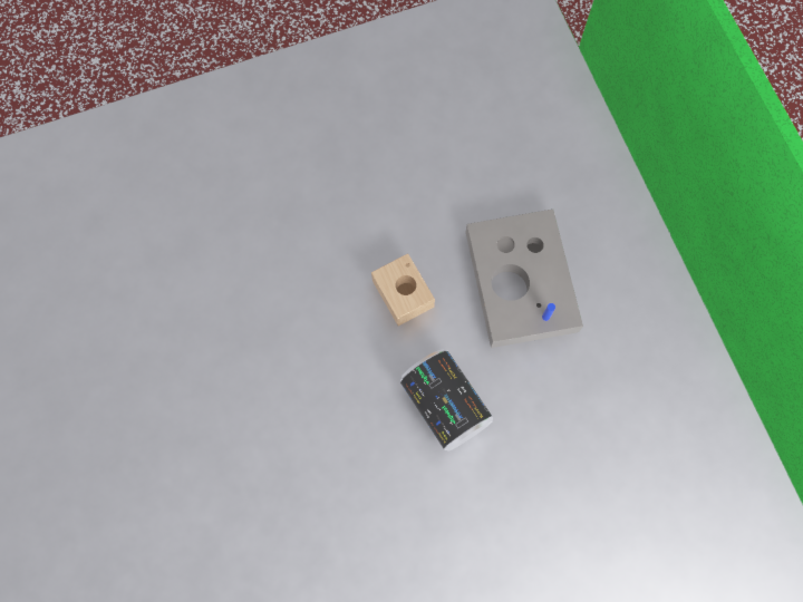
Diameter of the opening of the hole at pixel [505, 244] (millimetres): 24
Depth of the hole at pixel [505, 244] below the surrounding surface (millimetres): 8
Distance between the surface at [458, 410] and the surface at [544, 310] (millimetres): 188
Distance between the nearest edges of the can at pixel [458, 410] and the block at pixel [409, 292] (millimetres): 67
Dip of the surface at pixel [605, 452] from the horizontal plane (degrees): 0
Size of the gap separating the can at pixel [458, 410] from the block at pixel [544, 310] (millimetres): 57
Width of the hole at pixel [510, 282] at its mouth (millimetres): 51
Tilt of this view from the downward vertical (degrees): 17
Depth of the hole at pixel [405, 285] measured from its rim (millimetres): 33
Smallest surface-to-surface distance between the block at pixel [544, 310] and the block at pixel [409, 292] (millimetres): 64
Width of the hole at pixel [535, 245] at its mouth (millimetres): 23
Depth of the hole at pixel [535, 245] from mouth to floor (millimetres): 23
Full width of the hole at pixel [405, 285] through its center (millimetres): 28
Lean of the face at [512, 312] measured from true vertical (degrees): 90
